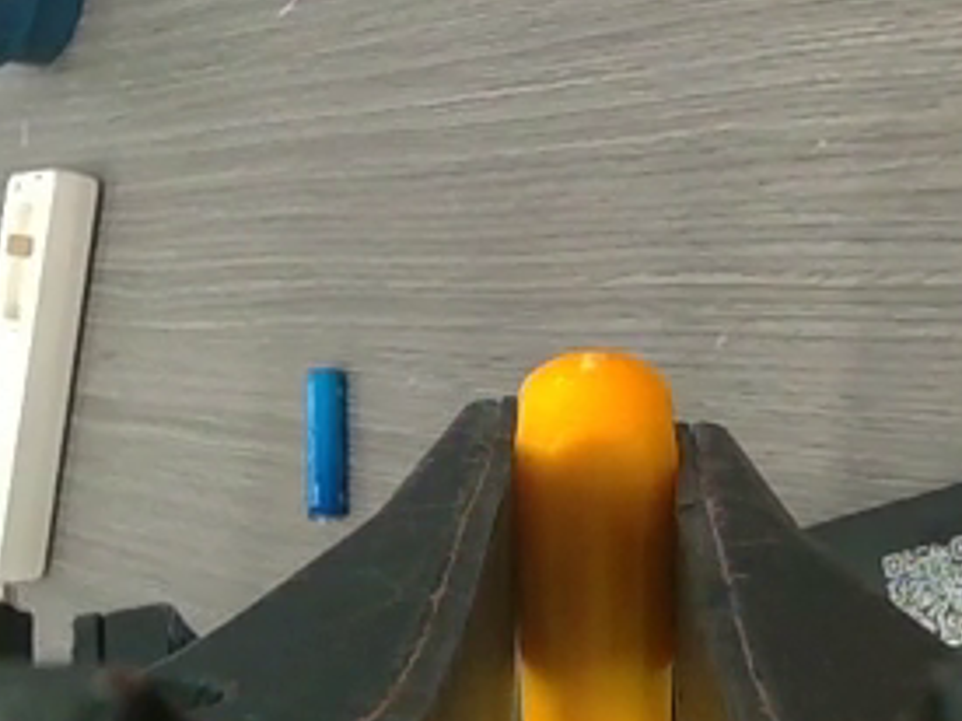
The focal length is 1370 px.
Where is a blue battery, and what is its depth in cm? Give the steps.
Location: (323, 383)
Endpoints: (327, 369), (327, 516)
Size in pixels = 516 − 369 = 147 px
Actual size ≈ 4.1 cm
Distance from the camera = focal length × actual size / size in pixels = 1370 × 4.1 / 147 = 38.2 cm
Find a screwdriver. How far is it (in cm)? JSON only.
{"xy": [596, 425], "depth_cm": 12.4}
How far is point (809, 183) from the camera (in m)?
0.304
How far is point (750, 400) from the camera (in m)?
0.305
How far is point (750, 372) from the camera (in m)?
0.306
